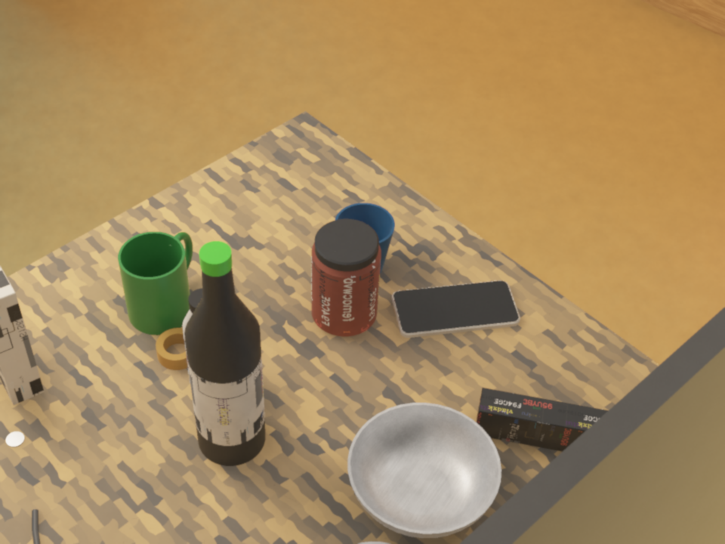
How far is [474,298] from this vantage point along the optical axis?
4.578ft

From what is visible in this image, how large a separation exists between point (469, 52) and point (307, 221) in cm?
189.8

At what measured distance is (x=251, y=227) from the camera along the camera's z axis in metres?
1.479

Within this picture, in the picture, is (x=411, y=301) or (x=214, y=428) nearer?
(x=214, y=428)

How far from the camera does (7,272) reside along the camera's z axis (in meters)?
2.597

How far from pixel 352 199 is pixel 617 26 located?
2118 mm

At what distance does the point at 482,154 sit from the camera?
9.662 ft

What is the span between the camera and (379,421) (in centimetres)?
122.1

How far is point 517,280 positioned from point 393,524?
42.7 centimetres

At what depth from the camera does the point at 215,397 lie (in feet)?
3.713

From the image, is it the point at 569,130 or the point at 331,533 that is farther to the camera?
the point at 569,130

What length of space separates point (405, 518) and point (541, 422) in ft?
0.607

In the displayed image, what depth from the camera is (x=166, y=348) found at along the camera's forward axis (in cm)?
133.1

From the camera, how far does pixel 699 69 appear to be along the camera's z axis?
3.237 meters

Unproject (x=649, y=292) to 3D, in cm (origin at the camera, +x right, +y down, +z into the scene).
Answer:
(68.3, 4.8, 262.6)

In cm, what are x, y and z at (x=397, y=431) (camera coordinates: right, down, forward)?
(3.9, 17.8, 123.5)

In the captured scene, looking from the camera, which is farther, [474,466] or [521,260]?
[521,260]

